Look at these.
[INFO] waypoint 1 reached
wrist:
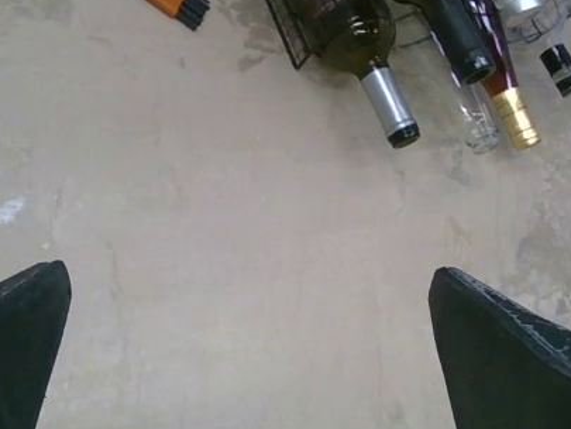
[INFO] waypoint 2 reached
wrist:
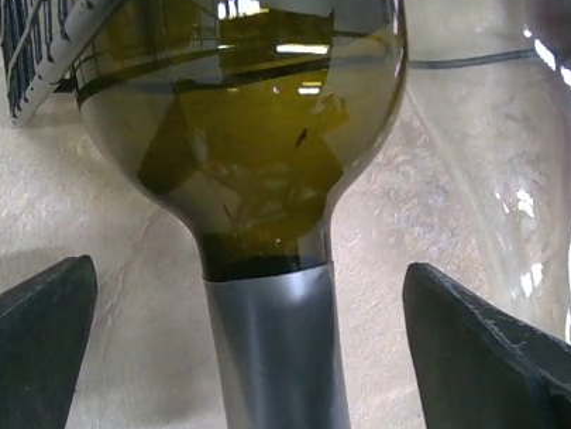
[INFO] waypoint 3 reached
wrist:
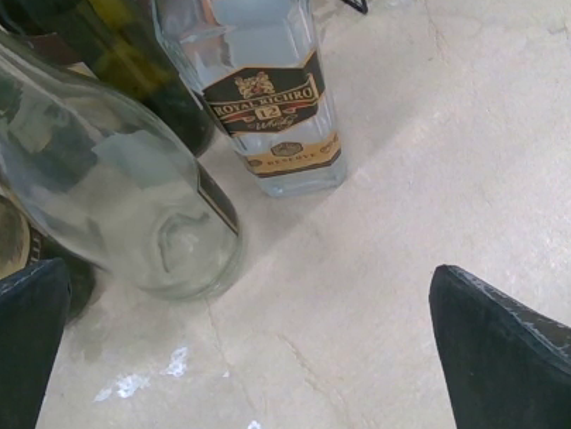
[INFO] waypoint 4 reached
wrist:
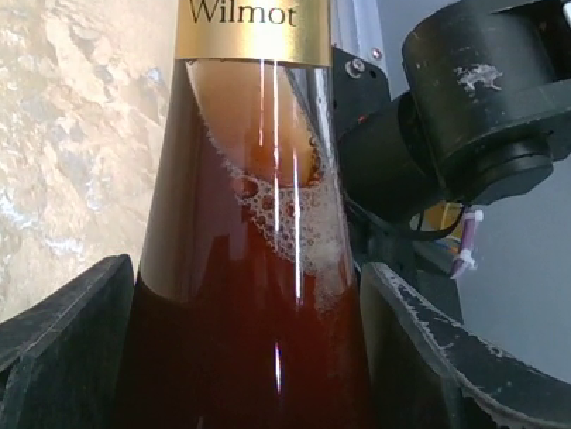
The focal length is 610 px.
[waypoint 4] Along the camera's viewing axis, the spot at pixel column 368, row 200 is 34.0 cm out.
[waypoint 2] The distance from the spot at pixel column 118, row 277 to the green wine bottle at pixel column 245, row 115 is 8.0 cm.
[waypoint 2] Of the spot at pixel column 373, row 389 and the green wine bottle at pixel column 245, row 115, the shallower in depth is the green wine bottle at pixel column 245, row 115.
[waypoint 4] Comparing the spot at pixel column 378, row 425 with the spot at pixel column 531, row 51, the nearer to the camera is the spot at pixel column 378, row 425.
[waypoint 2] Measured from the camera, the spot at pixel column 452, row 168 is 23.6 cm away.
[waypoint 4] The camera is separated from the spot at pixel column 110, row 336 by 12.1 cm.
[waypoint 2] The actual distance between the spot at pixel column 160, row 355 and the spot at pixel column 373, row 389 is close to 8.1 cm.
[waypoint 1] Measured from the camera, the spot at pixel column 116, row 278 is 42.8 cm away.
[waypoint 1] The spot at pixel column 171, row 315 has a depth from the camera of 43.8 cm.
